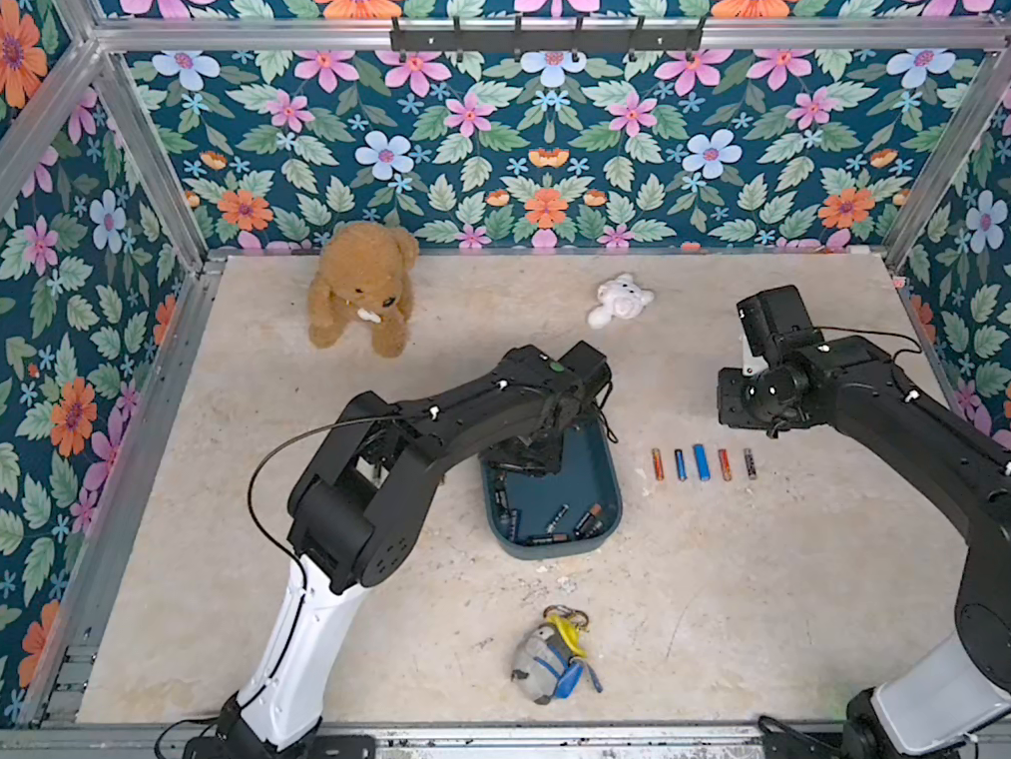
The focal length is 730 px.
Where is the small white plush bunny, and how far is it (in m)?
(619, 297), 1.127 m
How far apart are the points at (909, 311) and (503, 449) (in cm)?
77.1
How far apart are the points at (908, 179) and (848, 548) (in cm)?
60.3
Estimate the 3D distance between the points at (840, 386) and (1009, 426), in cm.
56.2
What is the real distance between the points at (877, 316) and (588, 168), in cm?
51.1
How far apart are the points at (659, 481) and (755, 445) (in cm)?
15.0
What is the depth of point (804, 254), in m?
1.257
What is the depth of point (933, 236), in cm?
117.3
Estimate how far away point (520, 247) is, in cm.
126.1
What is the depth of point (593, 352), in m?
0.832
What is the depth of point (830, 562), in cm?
90.2
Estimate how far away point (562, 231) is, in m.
1.238
